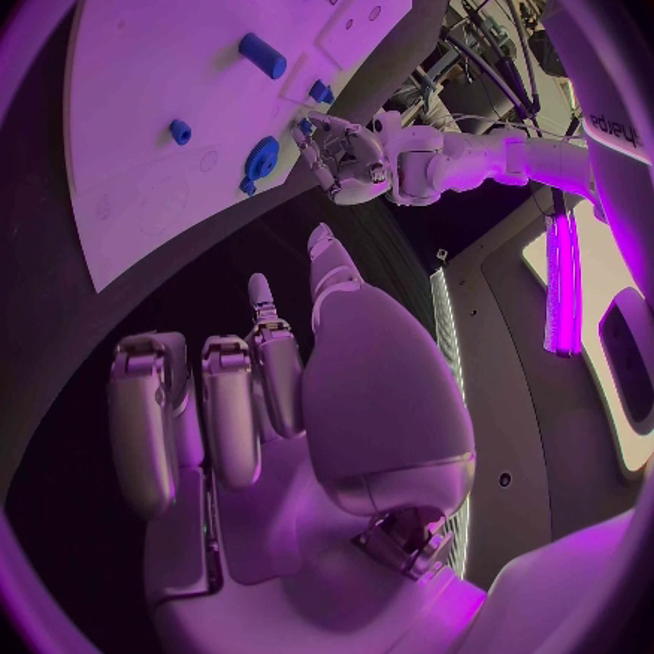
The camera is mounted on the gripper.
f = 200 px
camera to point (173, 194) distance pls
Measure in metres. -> 0.150 m
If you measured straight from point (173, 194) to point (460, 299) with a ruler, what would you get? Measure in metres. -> 2.811 m
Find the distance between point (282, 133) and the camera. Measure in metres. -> 0.240 m
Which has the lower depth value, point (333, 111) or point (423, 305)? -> Point (333, 111)
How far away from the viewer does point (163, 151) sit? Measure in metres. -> 0.104 m
